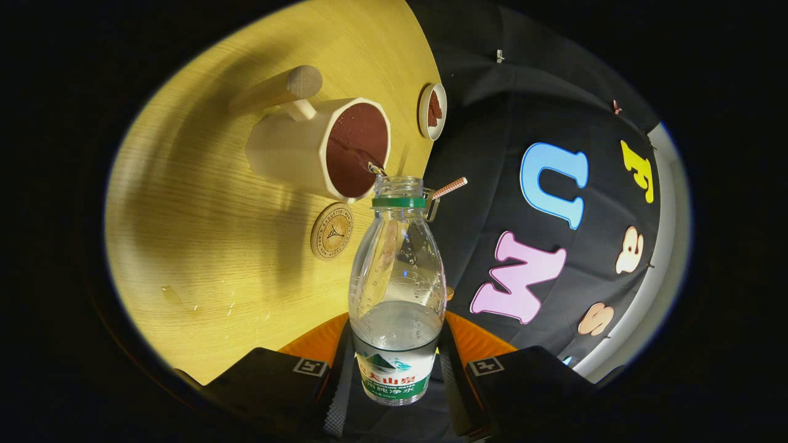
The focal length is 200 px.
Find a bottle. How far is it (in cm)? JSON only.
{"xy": [398, 277], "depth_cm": 9.9}
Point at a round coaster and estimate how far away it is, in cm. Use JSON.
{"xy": [332, 228], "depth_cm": 27.6}
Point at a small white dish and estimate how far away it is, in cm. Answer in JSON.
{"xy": [436, 130], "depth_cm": 56.0}
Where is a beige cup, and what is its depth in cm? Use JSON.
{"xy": [288, 139], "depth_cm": 9.6}
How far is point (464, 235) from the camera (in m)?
0.657
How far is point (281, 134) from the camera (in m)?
0.098
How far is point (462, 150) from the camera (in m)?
0.656
